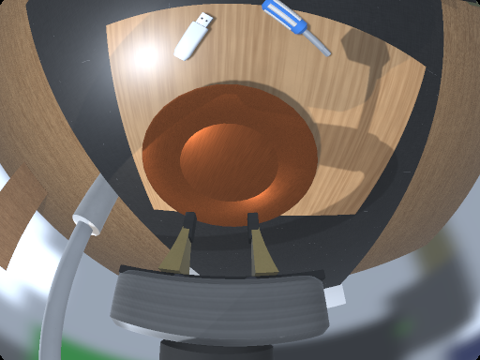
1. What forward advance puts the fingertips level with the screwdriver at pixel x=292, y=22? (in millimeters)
103
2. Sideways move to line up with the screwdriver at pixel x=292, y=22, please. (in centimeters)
5.9 to the right
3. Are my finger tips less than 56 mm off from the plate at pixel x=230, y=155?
No.
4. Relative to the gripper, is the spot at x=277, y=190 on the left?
No.
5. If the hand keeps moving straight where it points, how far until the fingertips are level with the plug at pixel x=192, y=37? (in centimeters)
11.5
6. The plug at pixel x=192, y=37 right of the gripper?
No.
